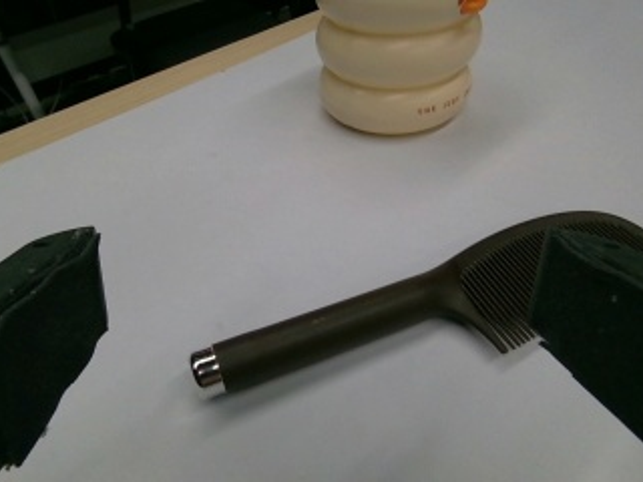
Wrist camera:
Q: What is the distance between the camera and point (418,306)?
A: Point (418,306) is at a depth of 18.3 centimeters.
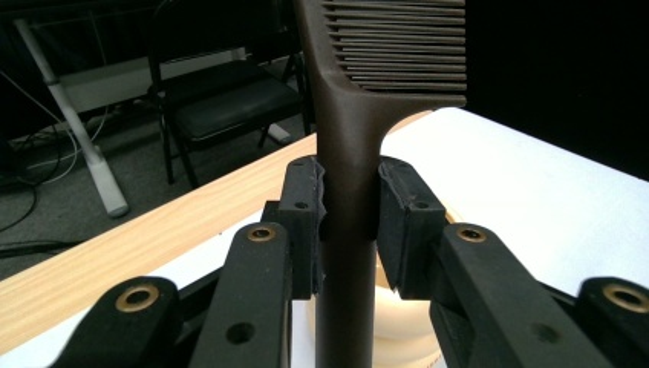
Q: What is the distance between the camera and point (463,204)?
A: Point (463,204) is at a depth of 35.0 centimeters.
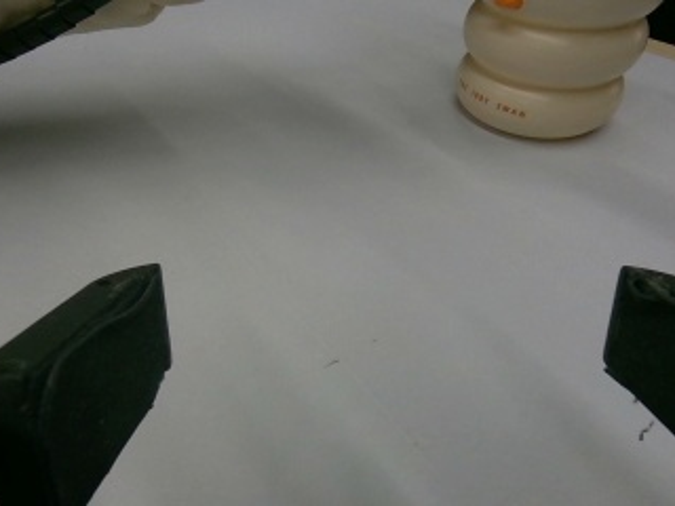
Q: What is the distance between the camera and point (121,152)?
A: Point (121,152) is at a depth of 28.5 centimeters.
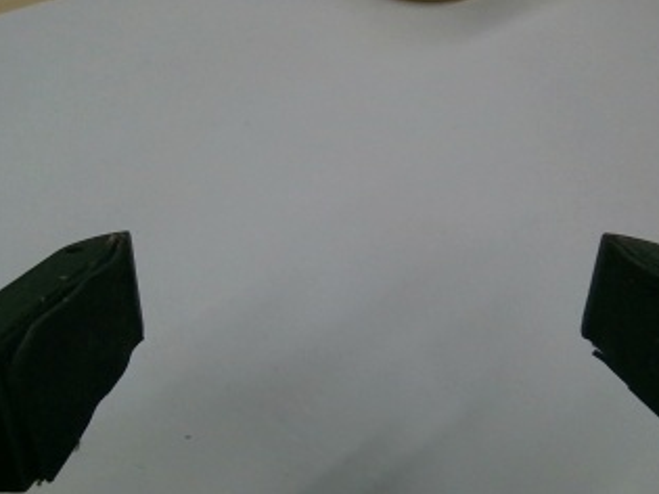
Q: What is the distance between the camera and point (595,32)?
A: Point (595,32) is at a depth of 29.2 centimeters.
